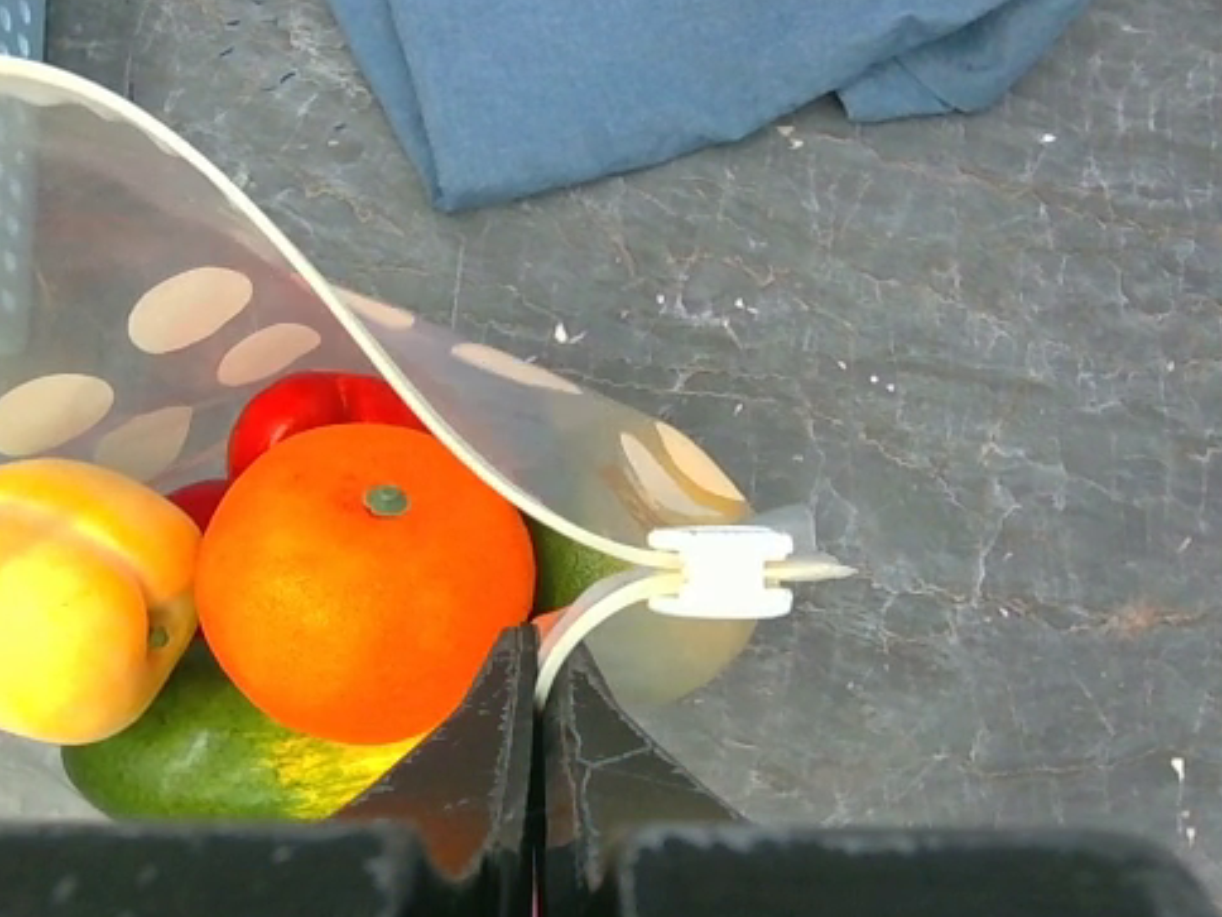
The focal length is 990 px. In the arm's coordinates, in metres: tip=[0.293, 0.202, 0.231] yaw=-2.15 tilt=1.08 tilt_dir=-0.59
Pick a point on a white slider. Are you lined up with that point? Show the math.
White slider: pixel (723, 567)
Spot straight below the gripper: (533, 686)
Offset right in the image ≈ 0.023 m
Offset up in the image ≈ 0.008 m
Image right, in the arm's axes = (cos(yaw), sin(yaw)) = (cos(-2.15), sin(-2.15)) = (-0.547, -0.837)
Image up, in the arm's axes = (-sin(yaw), cos(yaw)) = (0.837, -0.547)
Move = offset right · image right + offset up · image up = 0.023 · (-0.547, -0.837) + 0.008 · (0.837, -0.547) = (-0.006, -0.024) m
Goal = tip + move = (0.293, 0.202) + (-0.006, -0.024) = (0.287, 0.178) m
Length of the move = √((-0.006)² + (-0.024)²) = 0.025 m
Lined up (within 0.02 m)? 0.025 ≥ 0.02, so no
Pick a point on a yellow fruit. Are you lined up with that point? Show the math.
Yellow fruit: pixel (36, 597)
Spot straight below the gripper: (533, 686)
Offset right in the image ≈ -0.102 m
Offset up in the image ≈ 0.012 m
Image right, in the arm's axes = (cos(yaw), sin(yaw)) = (cos(-2.15), sin(-2.15)) = (-0.547, -0.837)
Image up, in the arm's axes = (-sin(yaw), cos(yaw)) = (0.837, -0.547)
Move = offset right · image right + offset up · image up = -0.102 · (-0.547, -0.837) + 0.012 · (0.837, -0.547) = (0.066, 0.079) m
Goal = tip + move = (0.293, 0.202) + (0.066, 0.079) = (0.359, 0.281) m
Length of the move = √(0.066² + 0.079²) = 0.103 m
Lined up (within 0.02 m)? 0.103 ≥ 0.02, so no
